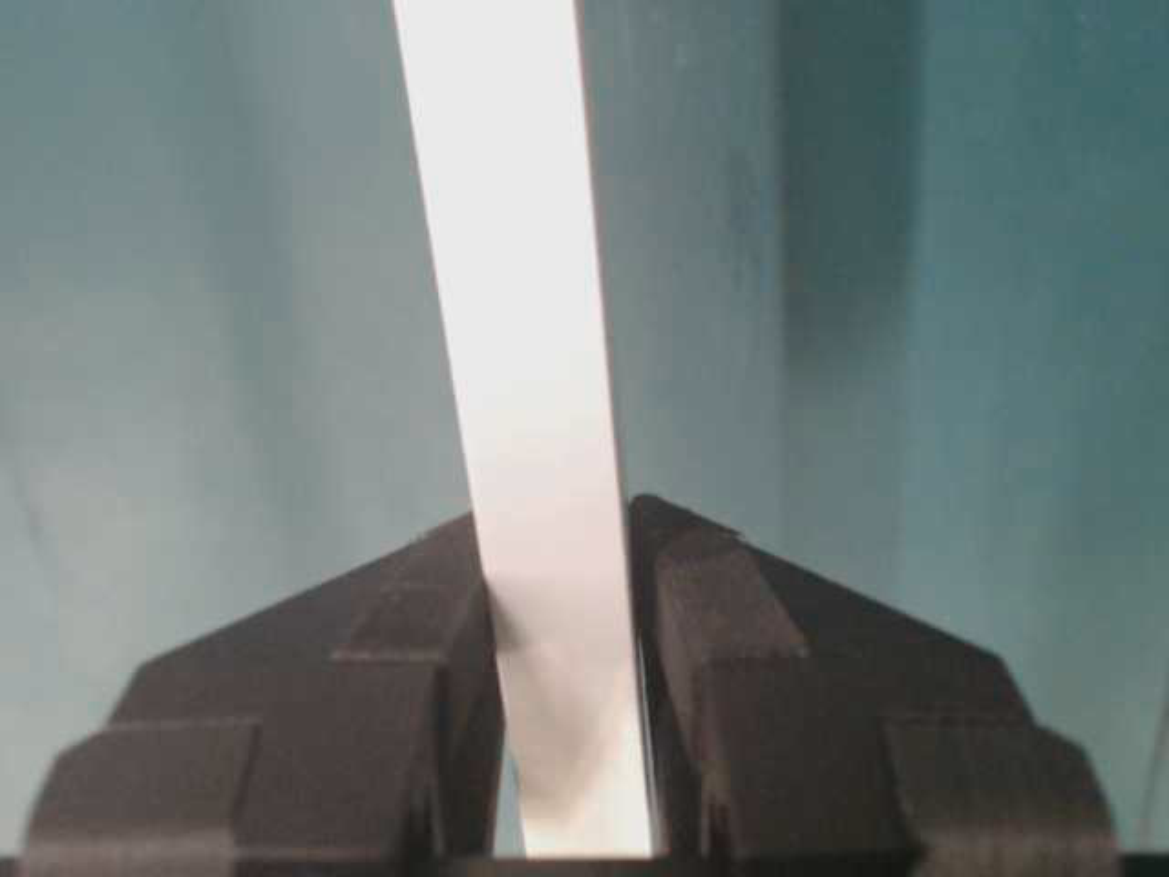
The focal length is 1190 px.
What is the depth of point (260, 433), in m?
0.330
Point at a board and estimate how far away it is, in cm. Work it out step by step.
Pixel: (508, 274)
Edge pixels: (462, 433), (612, 418)
Apparent size = √((612 - 462)² + (433 - 418)²) = 151 px
Physical size ≈ 1.5 cm
Depth = focal length × physical size / apparent size = 1190 × 1.5 / 151 = 11.8 cm
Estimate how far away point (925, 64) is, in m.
0.280
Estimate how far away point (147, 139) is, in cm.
29.4
